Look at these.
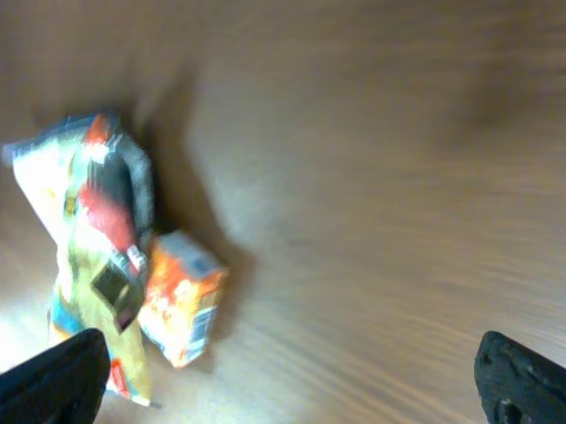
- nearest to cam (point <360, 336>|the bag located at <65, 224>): Point <360, 336>.
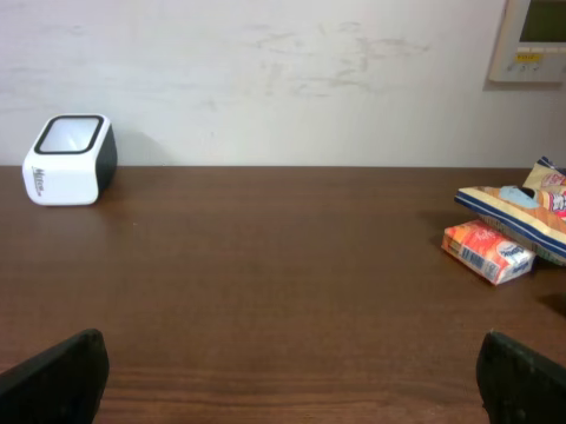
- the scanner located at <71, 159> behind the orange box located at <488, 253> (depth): 4 inches.
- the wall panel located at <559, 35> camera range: 21 inches.
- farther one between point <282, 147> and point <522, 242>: Point <282, 147>.
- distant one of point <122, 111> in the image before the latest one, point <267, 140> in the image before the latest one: Point <122, 111> in the image before the latest one.
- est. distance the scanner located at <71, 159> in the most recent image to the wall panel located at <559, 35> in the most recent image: 27 inches.
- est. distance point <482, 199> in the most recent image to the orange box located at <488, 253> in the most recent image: 2 inches.
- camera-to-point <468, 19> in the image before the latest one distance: 5 inches.
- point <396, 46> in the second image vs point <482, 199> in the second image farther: Point <396, 46> in the second image.
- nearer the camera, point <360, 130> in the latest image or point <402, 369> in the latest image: Point <402, 369> in the latest image.
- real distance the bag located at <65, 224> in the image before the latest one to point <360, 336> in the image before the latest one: 8 inches.
